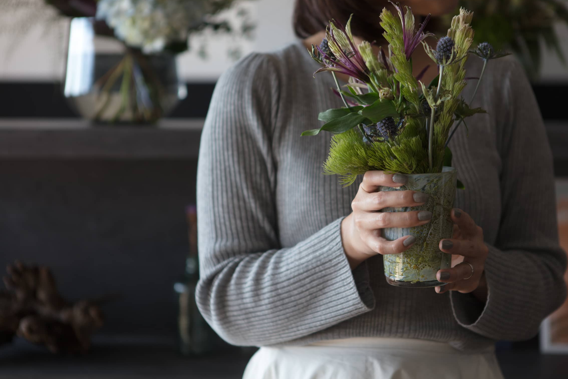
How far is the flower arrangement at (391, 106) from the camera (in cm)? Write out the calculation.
Opposite edges: (310, 54), (507, 54)
Actual size ≈ 21.4 cm
Apparent size = 507 − 310 = 197 px
Focal length ≈ 1330 px
Distance from the camera = focal length × actual size / apparent size = 1330 × 21.4 / 197 = 144.5 cm
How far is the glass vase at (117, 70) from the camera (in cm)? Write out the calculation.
Opposite edges: (63, 90), (187, 90)
Actual size ≈ 20.9 cm
Apparent size = 187 − 63 = 124 px
Distance from the camera = focal length × actual size / apparent size = 1330 × 20.9 / 124 = 224.2 cm
